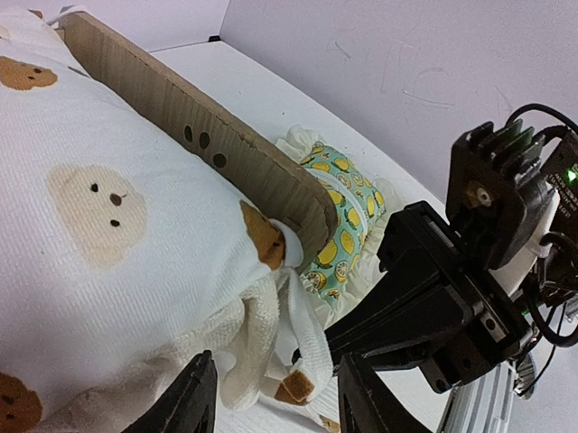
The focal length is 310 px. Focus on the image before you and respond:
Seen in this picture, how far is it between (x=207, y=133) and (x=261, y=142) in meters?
0.041

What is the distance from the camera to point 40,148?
83mm

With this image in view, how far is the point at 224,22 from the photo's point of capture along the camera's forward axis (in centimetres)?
63.5

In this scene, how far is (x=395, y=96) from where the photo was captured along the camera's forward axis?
0.519 meters

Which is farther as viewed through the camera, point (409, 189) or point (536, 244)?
point (409, 189)

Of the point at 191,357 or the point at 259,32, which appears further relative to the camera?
the point at 259,32

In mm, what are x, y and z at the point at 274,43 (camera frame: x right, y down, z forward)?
(-13, -365, 601)

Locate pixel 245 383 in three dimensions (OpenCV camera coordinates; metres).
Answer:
(-0.018, 0.088, 0.140)

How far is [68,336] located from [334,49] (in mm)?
609

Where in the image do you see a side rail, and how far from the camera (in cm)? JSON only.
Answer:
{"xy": [180, 108], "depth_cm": 20.0}

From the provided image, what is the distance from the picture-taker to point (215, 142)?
19.7cm

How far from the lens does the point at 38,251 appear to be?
7.0cm

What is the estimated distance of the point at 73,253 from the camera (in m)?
0.078

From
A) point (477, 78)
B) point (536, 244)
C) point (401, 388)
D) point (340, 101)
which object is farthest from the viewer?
point (340, 101)

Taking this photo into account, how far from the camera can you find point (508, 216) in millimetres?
78

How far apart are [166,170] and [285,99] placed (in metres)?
0.462

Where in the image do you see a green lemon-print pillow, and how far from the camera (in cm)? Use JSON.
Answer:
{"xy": [349, 222], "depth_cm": 30.2}

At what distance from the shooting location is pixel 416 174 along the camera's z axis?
0.564 meters

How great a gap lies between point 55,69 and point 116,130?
0.060 meters
